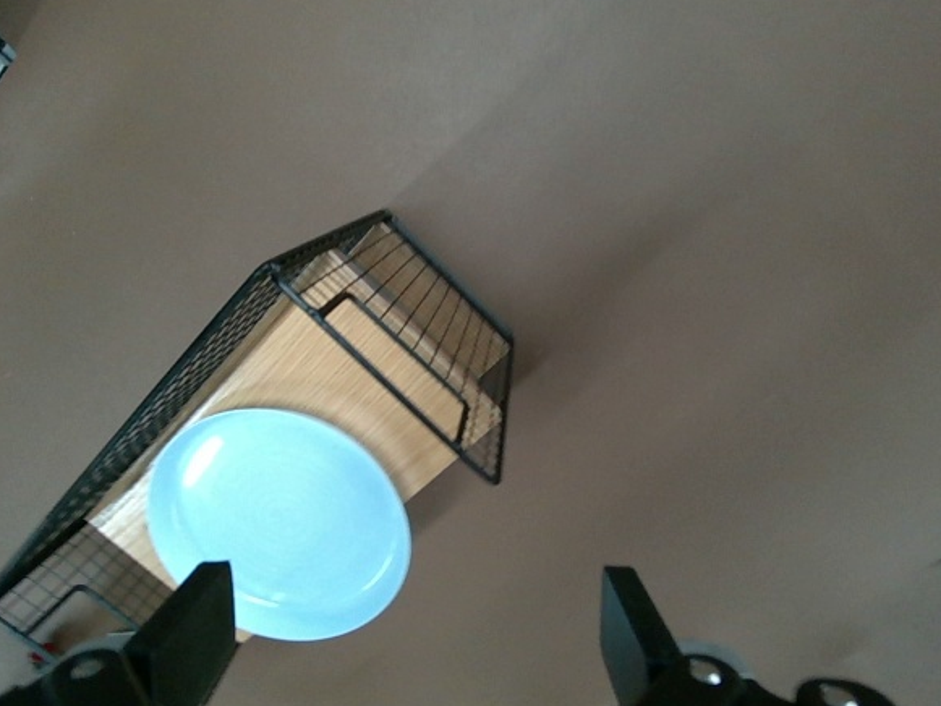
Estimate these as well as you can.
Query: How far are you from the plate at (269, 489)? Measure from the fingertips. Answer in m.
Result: approx 0.298 m
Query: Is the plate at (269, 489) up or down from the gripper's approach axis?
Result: down
